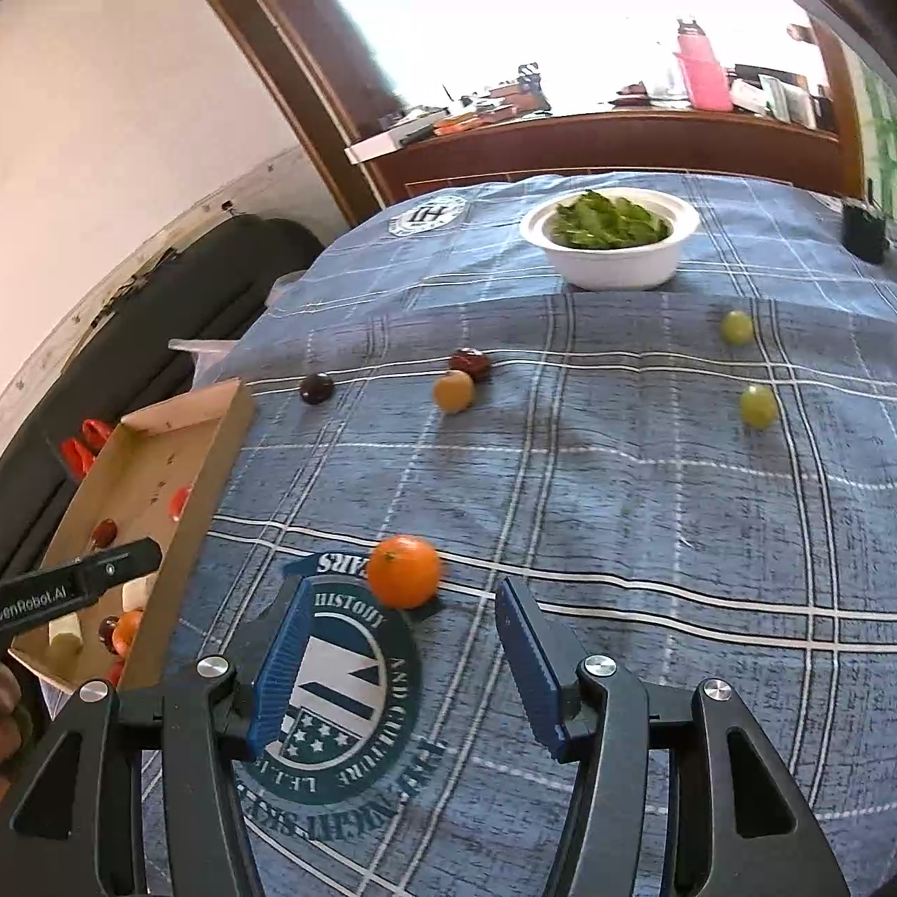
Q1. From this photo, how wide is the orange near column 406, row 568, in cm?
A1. 3.4 cm

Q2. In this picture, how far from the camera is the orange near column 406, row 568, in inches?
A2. 7.2 in

